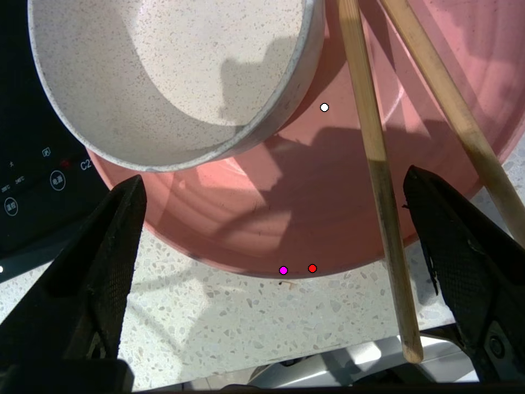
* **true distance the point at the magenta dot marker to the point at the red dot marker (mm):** 13
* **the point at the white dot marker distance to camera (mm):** 165
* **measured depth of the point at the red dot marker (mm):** 149
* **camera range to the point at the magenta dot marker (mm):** 153
